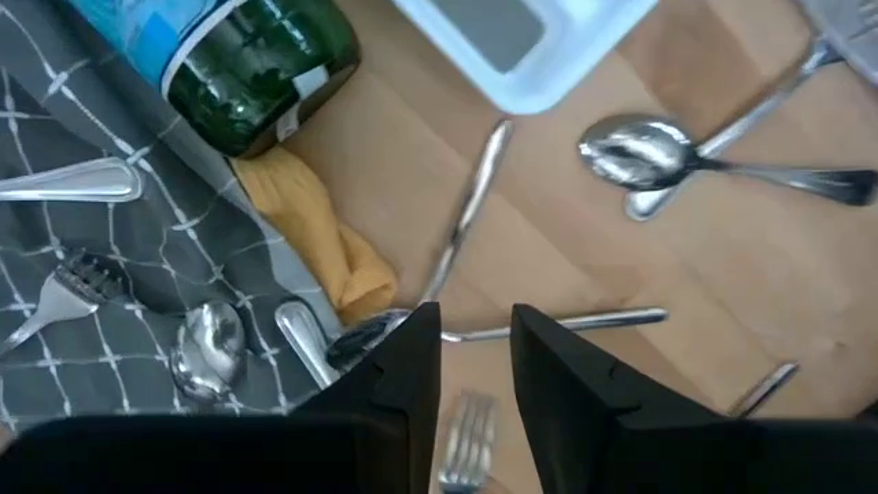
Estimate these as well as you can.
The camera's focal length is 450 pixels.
Operator: To slide the yellow rag at (316, 235) toward the fork at (467, 426), which way do I push it, right or left, from the camera's view?
Robot: Right
Operator: If the fork at (467, 426) is nudged a bit to the left in the camera view, does the horizontal gap between it and the yellow rag at (316, 235) shrink?
Robot: Yes
Operator: If you slide a sheet of paper down over the printed photo from its top edge, which of the fork at (467, 426) or the yellow rag at (316, 235) gets hidden first?
Robot: The yellow rag
